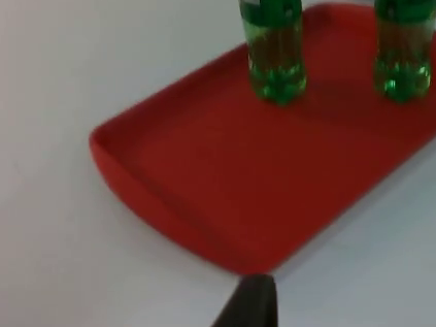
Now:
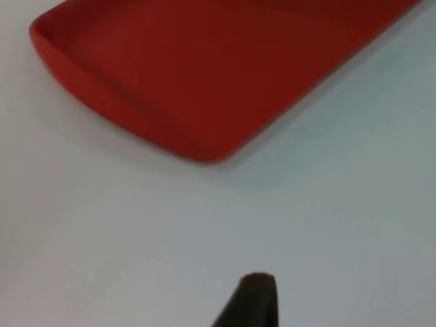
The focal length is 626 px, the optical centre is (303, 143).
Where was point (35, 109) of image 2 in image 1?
[90, 217]
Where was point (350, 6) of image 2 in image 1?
[392, 120]
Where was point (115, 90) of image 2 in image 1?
[166, 199]
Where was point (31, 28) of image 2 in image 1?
[90, 137]
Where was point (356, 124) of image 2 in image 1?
[398, 240]
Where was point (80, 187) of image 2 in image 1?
[129, 297]
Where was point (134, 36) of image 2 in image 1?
[185, 146]
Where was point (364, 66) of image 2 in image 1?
[406, 180]
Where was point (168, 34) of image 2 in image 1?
[217, 144]
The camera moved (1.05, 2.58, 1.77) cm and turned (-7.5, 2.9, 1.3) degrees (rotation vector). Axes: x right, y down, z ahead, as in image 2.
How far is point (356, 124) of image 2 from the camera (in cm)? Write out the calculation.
Match in image 1: (398, 240)
Lens distortion: small
With the camera's turn undone = (398, 240) rotated by (7.5, -2.9, -1.3) degrees = (366, 155)
Shift in y = 155 - 124 = 31 px
Pixels from centre = 155 - 143 = 12 px
Depth = (focal length * move down - pixels from centre * move ahead) / shift = (626 * 2.58 - 12 * 1.77) / 31 = (1615.08 - 21.24) / 31 = 1593.84 / 31 = 51.4 cm
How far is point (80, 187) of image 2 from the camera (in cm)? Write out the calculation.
Match in image 1: (129, 297)
Lens distortion: small
With the camera's turn undone = (129, 297) rotated by (7.5, -2.9, -1.3) degrees = (102, 218)
Shift in y = 218 - 187 = 31 px
Pixels from centre = 218 - 143 = 75 px
Depth = (focal length * move down - pixels from centre * move ahead) / shift = (626 * 2.58 - 75 * 1.77) / 31 = (1615.08 - 132.75) / 31 = 1482.33 / 31 = 47.8 cm
